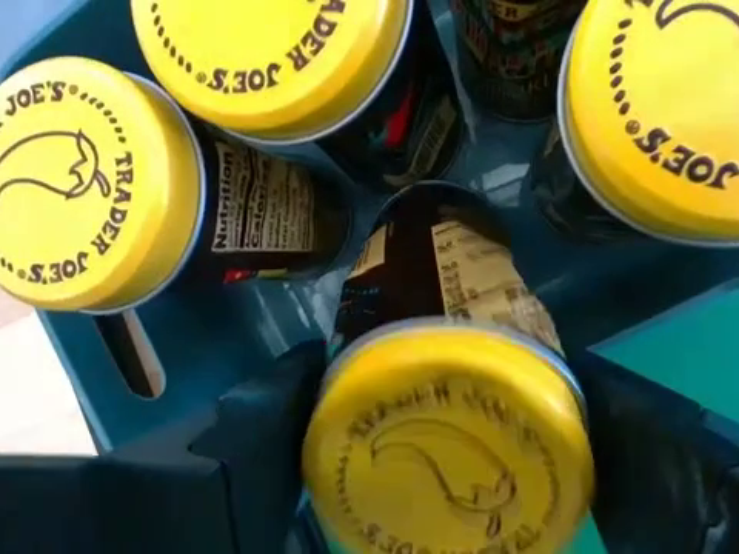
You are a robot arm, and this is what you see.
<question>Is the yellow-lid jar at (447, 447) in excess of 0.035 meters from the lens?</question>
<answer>yes</answer>
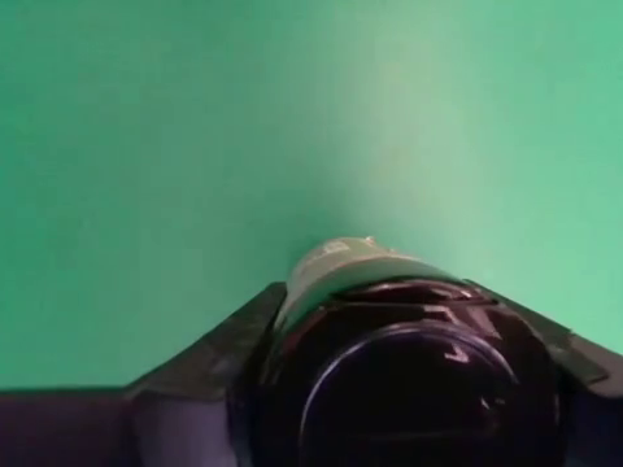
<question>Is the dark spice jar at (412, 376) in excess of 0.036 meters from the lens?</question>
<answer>yes</answer>
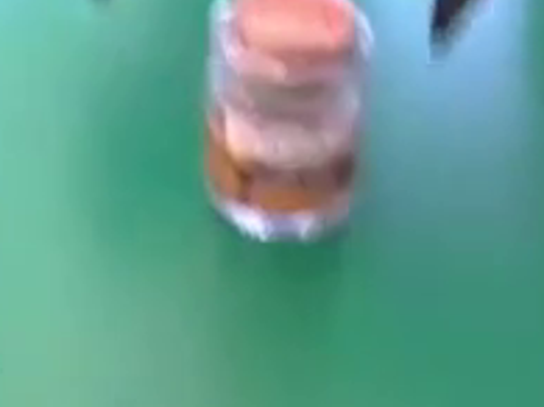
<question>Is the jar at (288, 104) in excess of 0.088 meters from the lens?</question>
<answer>yes</answer>
